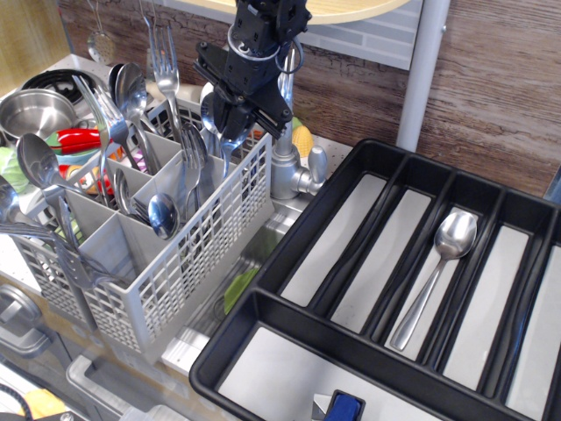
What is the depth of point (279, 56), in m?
0.425
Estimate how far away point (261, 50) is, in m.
0.391
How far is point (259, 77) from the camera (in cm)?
42.3
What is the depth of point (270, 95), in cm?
43.7
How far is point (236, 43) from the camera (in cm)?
39.3
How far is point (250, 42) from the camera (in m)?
0.391
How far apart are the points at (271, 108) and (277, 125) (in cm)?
1.9
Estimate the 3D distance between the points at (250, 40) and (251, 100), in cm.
5.5
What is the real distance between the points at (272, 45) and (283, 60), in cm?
4.1
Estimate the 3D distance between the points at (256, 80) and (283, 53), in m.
0.033
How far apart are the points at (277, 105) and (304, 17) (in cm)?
7.4
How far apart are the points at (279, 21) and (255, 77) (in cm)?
6.1
